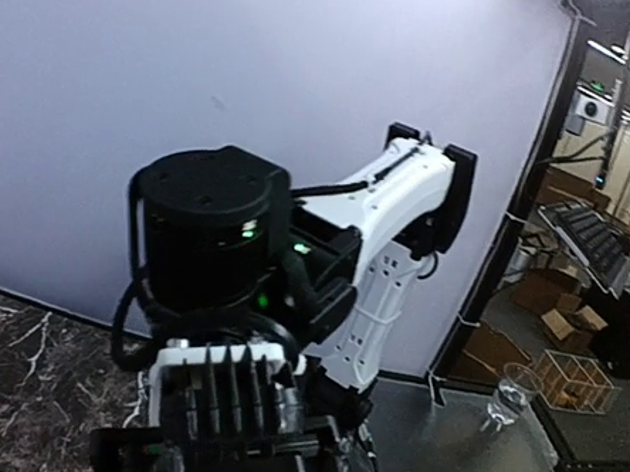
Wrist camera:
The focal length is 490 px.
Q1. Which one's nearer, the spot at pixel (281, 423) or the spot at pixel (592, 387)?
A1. Should be the spot at pixel (281, 423).

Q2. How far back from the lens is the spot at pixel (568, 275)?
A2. I'd say 343 cm.

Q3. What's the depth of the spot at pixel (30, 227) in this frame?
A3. About 74 cm from the camera.

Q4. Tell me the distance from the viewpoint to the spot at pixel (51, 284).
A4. 78 cm.

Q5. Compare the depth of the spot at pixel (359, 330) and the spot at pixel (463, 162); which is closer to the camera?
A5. The spot at pixel (463, 162).

